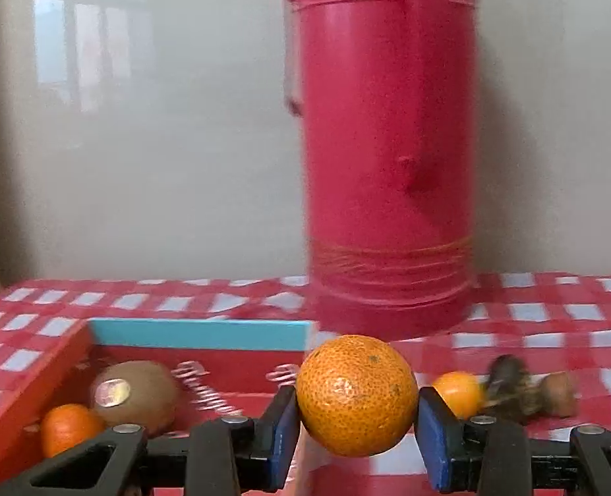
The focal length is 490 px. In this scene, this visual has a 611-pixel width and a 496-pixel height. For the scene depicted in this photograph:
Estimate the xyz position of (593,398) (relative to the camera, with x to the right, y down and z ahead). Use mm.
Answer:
(196, 102, 285)

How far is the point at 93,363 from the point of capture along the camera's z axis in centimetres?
32.3

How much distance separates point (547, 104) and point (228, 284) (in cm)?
37.9

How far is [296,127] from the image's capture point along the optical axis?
0.502 meters

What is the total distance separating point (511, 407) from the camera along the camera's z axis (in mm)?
261

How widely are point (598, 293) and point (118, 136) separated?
550mm

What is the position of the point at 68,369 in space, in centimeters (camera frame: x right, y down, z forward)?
(-16.0, 7.8, 29.6)

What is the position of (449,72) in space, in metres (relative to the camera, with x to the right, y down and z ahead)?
(0.097, -0.124, 0.318)

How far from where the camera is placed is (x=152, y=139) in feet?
1.753

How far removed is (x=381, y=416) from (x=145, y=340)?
24.2 centimetres

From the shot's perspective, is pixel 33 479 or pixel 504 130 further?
pixel 504 130

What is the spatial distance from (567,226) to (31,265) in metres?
0.690

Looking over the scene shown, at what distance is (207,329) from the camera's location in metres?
0.320

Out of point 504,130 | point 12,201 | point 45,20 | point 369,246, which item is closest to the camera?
point 369,246

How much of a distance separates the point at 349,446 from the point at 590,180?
460 millimetres

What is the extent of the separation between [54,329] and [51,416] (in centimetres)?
21.4

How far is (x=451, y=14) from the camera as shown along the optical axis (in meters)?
0.306

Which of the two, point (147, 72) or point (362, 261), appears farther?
point (147, 72)

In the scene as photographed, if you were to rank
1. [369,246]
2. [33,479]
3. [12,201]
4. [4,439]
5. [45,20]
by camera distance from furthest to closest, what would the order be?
[12,201] → [45,20] → [369,246] → [4,439] → [33,479]

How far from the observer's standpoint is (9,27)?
516 mm

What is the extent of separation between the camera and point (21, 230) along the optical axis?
60.8 centimetres

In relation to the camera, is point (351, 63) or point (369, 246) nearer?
point (351, 63)

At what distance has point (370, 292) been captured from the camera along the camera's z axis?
0.377 m
